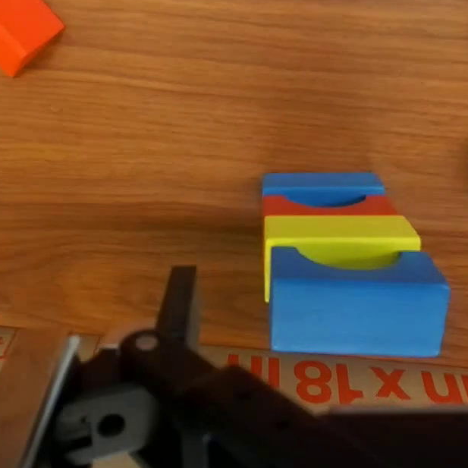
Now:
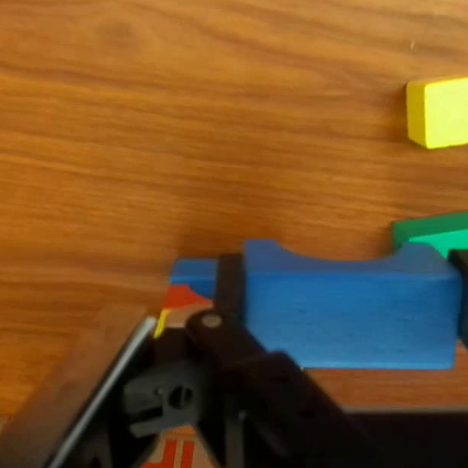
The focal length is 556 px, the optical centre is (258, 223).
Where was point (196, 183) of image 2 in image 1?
[282, 94]
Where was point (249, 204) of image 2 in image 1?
[337, 115]
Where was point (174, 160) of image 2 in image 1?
[260, 71]
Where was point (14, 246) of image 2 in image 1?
[101, 168]
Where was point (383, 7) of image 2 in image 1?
out of view
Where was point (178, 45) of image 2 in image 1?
out of view
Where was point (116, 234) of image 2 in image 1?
[202, 151]
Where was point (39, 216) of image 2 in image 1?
[125, 136]
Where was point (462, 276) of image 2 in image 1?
on the gripper
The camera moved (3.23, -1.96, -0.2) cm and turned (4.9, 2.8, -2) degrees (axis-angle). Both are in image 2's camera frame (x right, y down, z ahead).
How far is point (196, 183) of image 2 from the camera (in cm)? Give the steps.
Same point in image 1: (282, 94)
Lens distortion: small
With the camera's turn undone = (282, 94) rotated by (-4.9, -2.8, 2) degrees = (258, 144)
Parallax in x = 258 - 196 = 62 px
Pixels from centre = 258 - 258 = 0 px
Depth = (focal length * move right - pixels from centre * move ahead) / parallax = (556 * 3.23 - 0 * (-0.2)) / 62 = (1795.88 - 0) / 62 = 1795.88 / 62 = 29.0 cm
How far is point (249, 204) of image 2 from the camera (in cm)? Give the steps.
Same point in image 1: (337, 115)
Lens distortion: small
With the camera's turn undone = (337, 115) rotated by (-4.9, -2.8, 2) degrees = (311, 166)
Parallax in x = 311 - 249 = 62 px
Pixels from centre = 311 - 258 = 53 px
Depth = (focal length * move right - pixels from centre * move ahead) / parallax = (556 * 3.23 - 53 * (-0.2)) / 62 = (1795.88 - (-10.6)) / 62 = 1806.48 / 62 = 29.1 cm
